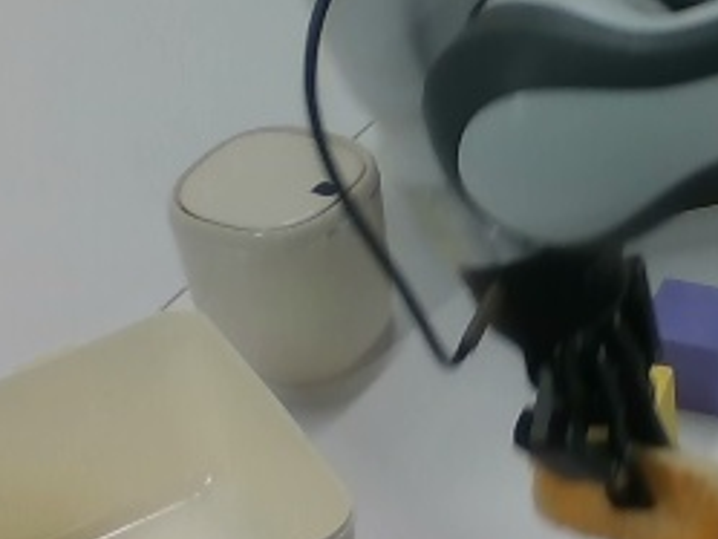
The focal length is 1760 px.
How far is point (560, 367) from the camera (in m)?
0.81
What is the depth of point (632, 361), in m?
0.86
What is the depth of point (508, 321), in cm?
79.9
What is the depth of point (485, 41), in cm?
62.0
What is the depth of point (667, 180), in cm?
61.4
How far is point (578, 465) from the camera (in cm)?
81.7
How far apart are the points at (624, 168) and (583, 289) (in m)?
0.19
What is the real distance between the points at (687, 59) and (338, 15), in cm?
17.7
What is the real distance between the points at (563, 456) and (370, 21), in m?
0.23
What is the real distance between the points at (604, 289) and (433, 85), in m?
0.20
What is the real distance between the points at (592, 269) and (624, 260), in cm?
2.8
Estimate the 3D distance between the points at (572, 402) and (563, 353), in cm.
3.6
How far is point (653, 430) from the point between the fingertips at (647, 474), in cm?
2.2
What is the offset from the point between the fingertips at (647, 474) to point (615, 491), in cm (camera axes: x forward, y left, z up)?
-3.0, 1.7, -0.3
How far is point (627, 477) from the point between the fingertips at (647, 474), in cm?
3.7
